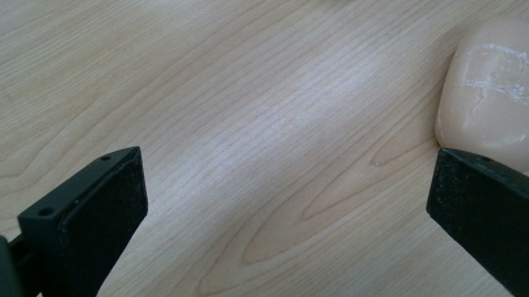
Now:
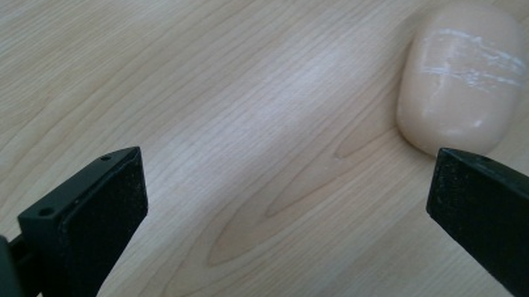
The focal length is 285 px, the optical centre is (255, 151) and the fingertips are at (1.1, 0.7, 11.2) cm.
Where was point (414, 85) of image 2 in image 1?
[455, 98]
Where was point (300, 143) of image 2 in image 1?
[337, 149]
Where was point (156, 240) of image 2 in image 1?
[193, 235]
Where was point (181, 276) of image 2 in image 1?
[216, 272]
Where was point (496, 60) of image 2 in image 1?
out of view
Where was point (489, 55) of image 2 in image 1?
out of view
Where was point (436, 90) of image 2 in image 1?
[479, 103]
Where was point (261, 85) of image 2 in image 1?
[300, 91]
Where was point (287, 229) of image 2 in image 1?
[322, 232]
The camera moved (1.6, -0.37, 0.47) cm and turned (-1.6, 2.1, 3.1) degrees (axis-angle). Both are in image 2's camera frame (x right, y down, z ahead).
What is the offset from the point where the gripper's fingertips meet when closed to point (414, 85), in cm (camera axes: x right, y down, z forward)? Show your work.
Same point in image 1: (455, 98)
Lens distortion: small
Corrected for the turn = (455, 98) rotated by (1.6, -2.1, -3.1) degrees = (438, 81)
Disparity in x = 438 - 414 = 24 px
Pixels from centre = 438 - 255 = 183 px
Depth = (focal length * move right - pixels from centre * move ahead) / disparity = (285 * 1.6 - 183 * 0.47) / 24 = (456 - 86.01) / 24 = 369.99 / 24 = 15.4 cm
Right of the camera = (x - centre x) * depth / focal length = (414 - 255) * 15.4 / 285 = 8.6 cm
Down from the camera = (y - centre y) * depth / focal length = (85 - 151) * 15.4 / 285 = -3.6 cm
From the fingertips = (right, down, depth) - fingertips = (8.6, -3.6, 15.4) - (1.1, 0.7, 11.2) = (7.5, -4.3, 4.2) cm
Between the fingers? no
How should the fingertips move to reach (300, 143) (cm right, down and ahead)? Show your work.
Same point in image 1: (337, 149)
Lens distortion: small
Corrected for the turn = (337, 149) rotated by (1.6, -2.1, -3.1) degrees = (325, 137)
Disparity in x = 325 - 300 = 25 px
Pixels from centre = 325 - 255 = 70 px
Depth = (focal length * move right - pixels from centre * move ahead) / disparity = (285 * 1.6 - 70 * 0.47) / 25 = (456 - 32.9) / 25 = 423.1 / 25 = 16.9 cm
Right of the camera = (x - centre x) * depth / focal length = (300 - 255) * 16.9 / 285 = 2.7 cm
Down from the camera = (y - centre y) * depth / focal length = (143 - 151) * 16.9 / 285 = -0.5 cm
From the fingertips = (right, down, depth) - fingertips = (2.7, -0.5, 16.9) - (1.1, 0.7, 11.2) = (1.6, -1.2, 5.7) cm
Between the fingers? no
